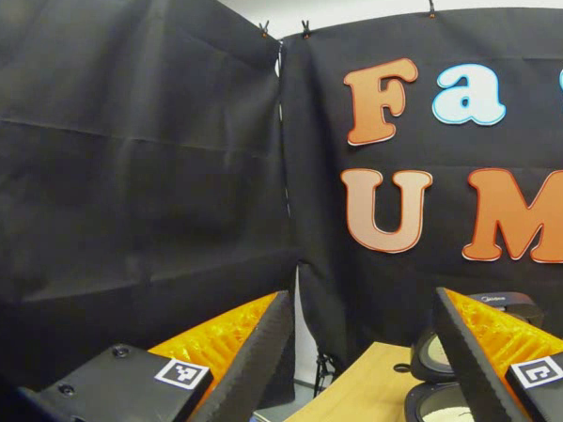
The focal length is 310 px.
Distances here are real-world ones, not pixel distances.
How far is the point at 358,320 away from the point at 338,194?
1.938 feet

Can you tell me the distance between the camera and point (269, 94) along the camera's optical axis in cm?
109.5

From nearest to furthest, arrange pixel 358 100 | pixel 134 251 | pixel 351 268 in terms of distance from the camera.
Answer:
1. pixel 134 251
2. pixel 358 100
3. pixel 351 268

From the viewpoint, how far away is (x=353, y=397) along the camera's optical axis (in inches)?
25.49

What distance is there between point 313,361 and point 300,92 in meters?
1.309

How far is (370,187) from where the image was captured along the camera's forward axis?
969 millimetres

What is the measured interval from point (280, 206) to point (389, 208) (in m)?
0.416

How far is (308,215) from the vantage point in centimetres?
114.3

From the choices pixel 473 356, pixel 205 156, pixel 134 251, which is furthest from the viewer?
pixel 205 156

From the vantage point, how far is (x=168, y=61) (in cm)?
71.1

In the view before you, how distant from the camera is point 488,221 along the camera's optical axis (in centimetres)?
72.3

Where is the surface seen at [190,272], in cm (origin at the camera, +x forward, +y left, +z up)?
(81.1, 26.3, -19.8)

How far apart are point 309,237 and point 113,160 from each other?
772 millimetres

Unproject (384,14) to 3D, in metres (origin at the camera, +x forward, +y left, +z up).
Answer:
(0.892, -0.363, 0.879)

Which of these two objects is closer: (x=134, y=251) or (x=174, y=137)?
(x=134, y=251)

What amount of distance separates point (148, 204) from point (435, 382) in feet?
2.531

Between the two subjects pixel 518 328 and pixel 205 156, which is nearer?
pixel 518 328

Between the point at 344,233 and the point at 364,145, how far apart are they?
378 mm

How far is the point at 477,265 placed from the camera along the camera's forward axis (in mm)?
753

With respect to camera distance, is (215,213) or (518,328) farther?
(215,213)

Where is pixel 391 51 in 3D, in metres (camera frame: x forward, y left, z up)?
(0.875, -0.368, 0.648)

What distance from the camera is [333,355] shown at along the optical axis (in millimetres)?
1179

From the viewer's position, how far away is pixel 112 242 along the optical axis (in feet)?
2.064
